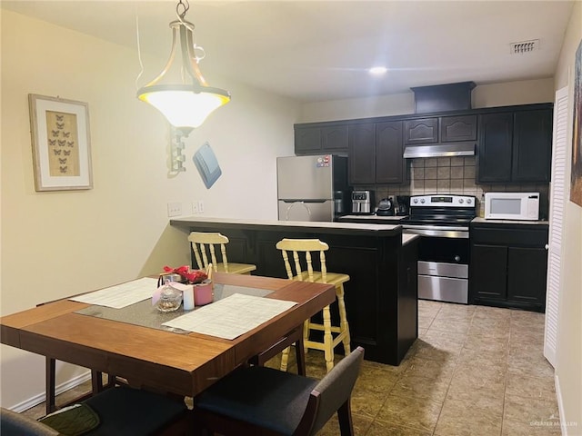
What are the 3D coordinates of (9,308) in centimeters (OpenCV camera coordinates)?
(-166, 53, 249)

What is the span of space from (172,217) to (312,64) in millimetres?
1817

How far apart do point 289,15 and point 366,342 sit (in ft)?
7.50

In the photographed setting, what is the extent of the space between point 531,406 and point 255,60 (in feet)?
10.4

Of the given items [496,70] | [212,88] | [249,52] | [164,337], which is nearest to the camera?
[164,337]

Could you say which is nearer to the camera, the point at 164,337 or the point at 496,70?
the point at 164,337

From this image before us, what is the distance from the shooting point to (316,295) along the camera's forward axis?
1982 mm

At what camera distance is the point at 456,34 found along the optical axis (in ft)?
9.75

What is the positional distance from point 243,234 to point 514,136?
9.85ft

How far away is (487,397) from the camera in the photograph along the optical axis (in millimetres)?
2570

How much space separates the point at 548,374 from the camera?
283 cm

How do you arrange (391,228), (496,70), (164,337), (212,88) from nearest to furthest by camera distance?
(164,337) < (212,88) < (391,228) < (496,70)

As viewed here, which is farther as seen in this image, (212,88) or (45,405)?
(45,405)

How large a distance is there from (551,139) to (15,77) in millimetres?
4530

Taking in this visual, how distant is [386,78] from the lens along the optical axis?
4.32m

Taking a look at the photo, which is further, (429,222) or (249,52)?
(429,222)

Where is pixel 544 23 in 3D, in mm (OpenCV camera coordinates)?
(1689, -1301, 2812)

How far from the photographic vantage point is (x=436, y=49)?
332 cm

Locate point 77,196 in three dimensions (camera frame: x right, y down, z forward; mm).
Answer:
(-1434, -144, 2836)

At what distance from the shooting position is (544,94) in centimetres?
447

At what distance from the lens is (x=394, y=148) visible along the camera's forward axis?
16.3 ft

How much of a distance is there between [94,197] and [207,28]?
55.0 inches

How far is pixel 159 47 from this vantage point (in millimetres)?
3193
